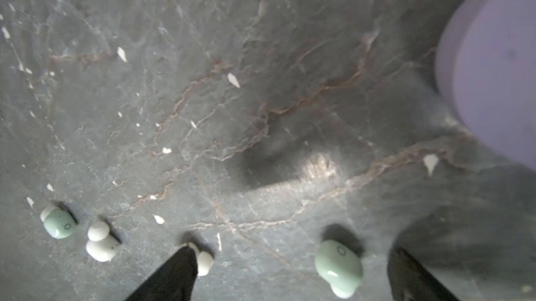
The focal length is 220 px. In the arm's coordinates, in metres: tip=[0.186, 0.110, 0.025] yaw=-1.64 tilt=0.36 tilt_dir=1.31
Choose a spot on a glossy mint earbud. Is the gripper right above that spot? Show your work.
Glossy mint earbud: at (339, 267)
Spot straight below the gripper: (303, 227)
Error right in the image ≈ 0.019 m
Error up in the image ≈ -0.006 m
Image right, in the arm's axes = (cos(yaw), sin(yaw)) = (cos(-1.64), sin(-1.64)) = (-0.069, -0.998)
Image up, in the arm's axes = (-sin(yaw), cos(yaw)) = (0.998, -0.069)
Move = error right · image right + error up · image up = 0.019 · (-0.069, -0.998) + (-0.006) · (0.998, -0.069) = (-0.007, -0.019) m
Goal = tip + move = (0.186, 0.110) + (-0.007, -0.019) = (0.179, 0.091) m
Length of the move = √((-0.007)² + (-0.019)²) = 0.02025 m
Lined up (within 0.02 m)? 0.02025 ≥ 0.02, so no
